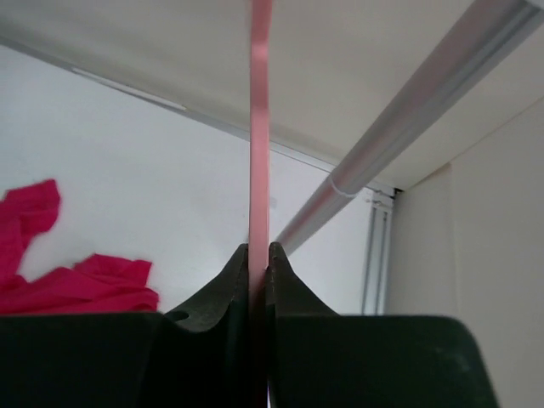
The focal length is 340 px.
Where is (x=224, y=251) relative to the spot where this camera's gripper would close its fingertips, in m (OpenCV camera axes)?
(-0.085, 0.064, 0.475)

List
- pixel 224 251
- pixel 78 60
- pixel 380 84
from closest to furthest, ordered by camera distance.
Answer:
pixel 380 84
pixel 224 251
pixel 78 60

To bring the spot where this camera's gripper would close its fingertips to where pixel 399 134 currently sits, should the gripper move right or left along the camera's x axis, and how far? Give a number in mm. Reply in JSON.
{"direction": "right", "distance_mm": 64}

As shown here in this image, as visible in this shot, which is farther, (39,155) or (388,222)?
(388,222)

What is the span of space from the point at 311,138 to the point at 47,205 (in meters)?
0.514

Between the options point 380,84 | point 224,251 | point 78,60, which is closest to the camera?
point 380,84

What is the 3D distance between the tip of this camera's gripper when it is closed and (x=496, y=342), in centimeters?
46.1

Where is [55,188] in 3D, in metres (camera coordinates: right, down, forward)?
(-0.375, -0.031, 0.573)

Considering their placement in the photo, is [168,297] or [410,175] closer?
[168,297]

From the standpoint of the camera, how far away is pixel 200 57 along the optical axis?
61.0 centimetres

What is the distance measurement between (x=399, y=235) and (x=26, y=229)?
719 millimetres

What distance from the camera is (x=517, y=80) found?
50.9 centimetres

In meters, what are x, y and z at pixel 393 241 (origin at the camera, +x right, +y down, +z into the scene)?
(0.274, 0.081, 0.768)

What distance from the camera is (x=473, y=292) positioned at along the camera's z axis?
1.701 ft

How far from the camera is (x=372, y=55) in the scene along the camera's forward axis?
1.704 feet

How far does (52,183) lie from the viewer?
0.574m

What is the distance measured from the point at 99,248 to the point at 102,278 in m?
0.068

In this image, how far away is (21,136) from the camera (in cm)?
60.0

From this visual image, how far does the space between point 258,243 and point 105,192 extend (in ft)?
1.850

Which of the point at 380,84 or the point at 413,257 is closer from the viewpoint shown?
the point at 380,84

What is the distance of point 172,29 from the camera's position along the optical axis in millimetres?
571

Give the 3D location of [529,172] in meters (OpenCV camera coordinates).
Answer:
(0.386, -0.052, 0.502)

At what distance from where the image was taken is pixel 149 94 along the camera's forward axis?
2.332 feet

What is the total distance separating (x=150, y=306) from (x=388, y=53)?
53.6 centimetres

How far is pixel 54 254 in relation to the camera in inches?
21.24

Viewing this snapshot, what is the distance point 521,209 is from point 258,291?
0.534 m

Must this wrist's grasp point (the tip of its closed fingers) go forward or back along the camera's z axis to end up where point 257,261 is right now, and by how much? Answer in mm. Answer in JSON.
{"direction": "back", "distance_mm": 30}
